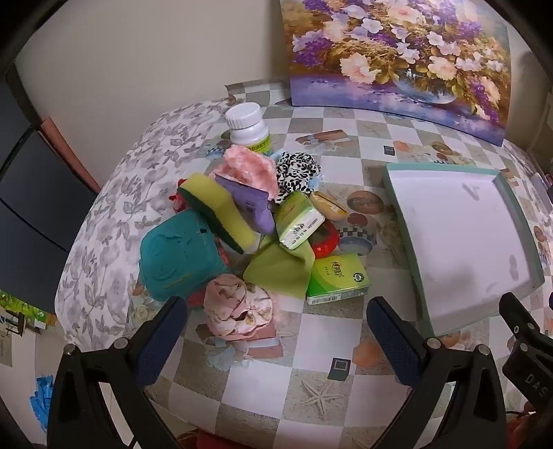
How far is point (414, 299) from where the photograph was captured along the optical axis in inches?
7.85

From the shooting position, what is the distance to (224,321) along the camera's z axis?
0.605ft

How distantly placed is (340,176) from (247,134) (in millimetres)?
148

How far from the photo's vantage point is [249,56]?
0.411 m

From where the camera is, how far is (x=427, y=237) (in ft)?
0.744

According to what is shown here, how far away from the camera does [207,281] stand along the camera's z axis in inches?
6.86

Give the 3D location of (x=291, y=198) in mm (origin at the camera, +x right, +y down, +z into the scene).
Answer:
(19, -45, 240)

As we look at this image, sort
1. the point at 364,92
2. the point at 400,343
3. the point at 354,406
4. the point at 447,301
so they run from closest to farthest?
the point at 400,343 → the point at 354,406 → the point at 447,301 → the point at 364,92

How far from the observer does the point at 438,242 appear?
22.0 cm

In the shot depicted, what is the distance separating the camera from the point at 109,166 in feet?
2.983

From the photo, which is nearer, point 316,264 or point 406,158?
point 316,264

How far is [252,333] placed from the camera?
204 millimetres

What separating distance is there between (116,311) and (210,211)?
24.8cm

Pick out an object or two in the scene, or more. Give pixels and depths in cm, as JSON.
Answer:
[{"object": "tissue packs", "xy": [301, 221], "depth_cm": 20.2}]

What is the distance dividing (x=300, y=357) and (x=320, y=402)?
0.187 feet

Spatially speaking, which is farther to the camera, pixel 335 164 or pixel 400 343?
pixel 335 164

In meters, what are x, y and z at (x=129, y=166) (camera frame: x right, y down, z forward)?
(-0.386, -0.188, 0.443)

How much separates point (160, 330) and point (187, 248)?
111mm
